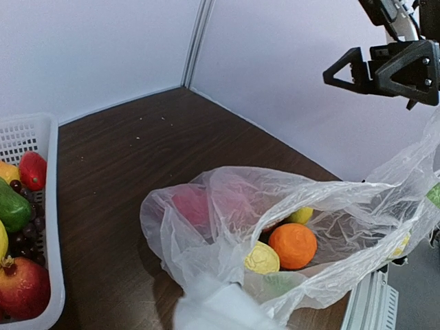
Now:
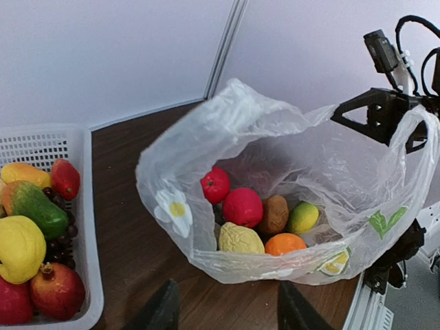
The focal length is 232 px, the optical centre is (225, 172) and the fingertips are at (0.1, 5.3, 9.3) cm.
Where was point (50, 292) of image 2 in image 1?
[12, 289]
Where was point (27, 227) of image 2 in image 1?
out of view
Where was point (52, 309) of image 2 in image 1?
[16, 307]
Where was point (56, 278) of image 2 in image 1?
[17, 272]
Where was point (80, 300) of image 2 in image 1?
[46, 298]
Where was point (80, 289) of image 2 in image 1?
[46, 285]
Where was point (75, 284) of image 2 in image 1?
[40, 279]
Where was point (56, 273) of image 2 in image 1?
[18, 267]
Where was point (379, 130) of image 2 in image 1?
[367, 85]
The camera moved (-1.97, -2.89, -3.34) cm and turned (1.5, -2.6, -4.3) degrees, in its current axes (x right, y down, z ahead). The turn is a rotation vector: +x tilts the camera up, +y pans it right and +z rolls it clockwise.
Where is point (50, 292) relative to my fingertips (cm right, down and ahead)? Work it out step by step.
In image 1: (12, 289)
Lens distortion: too large to triangulate
Estimated depth ≈ 18.2 cm
Right of the camera ≈ -19.5 cm
Down from the camera ≈ 13.4 cm
From the fingertips = (right, down, depth) - fingertips = (-19.5, 13.4, 18.2) - (0.1, 5.3, 9.3) = (-19.6, 8.1, 8.9) cm
Would the fingertips close on that exact spot? no
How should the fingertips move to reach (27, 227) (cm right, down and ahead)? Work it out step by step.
In image 1: out of view, so can't triangulate
Estimated depth ≈ 18.1 cm
Right of the camera ≈ -21.4 cm
Down from the camera ≈ 6.0 cm
From the fingertips = (right, down, depth) - fingertips = (-21.4, 6.0, 18.1) - (0.1, 5.3, 9.3) = (-21.5, 0.7, 8.8) cm
Would the fingertips close on that exact spot? no
